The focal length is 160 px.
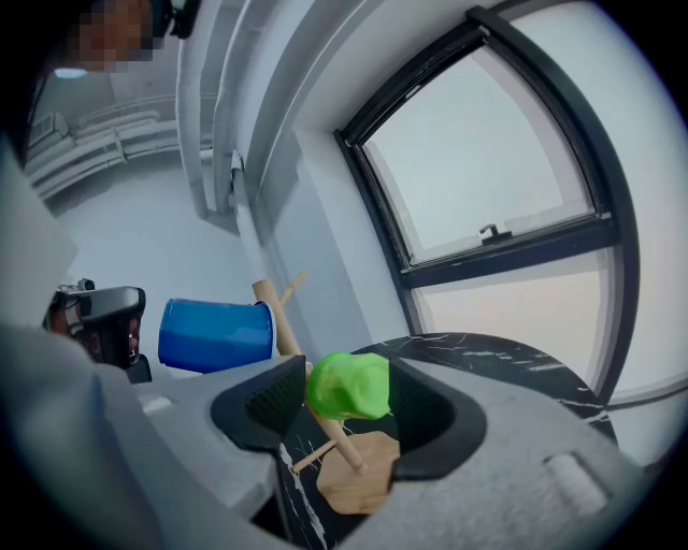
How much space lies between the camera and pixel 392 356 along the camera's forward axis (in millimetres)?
500

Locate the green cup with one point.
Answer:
[348, 386]

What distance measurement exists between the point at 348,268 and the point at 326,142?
2.248ft

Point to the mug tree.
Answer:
(355, 483)

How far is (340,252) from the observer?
617 mm

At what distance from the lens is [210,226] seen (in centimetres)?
122.0

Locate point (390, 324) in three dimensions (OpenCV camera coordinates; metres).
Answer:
(0.202, 0.223, 0.710)

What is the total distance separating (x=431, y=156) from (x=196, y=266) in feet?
5.911

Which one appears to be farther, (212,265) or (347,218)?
(212,265)

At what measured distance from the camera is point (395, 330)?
2.374ft

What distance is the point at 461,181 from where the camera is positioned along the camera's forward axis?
1.659 feet

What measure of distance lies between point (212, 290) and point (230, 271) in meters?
0.236

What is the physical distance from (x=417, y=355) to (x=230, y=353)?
1.666 ft

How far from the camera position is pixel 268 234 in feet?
4.168

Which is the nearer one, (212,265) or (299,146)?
(299,146)

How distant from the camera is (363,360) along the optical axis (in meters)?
0.089

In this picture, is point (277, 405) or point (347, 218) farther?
point (347, 218)

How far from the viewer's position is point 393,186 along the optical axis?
0.728 m

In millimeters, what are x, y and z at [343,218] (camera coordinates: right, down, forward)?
(-13, -244, 663)
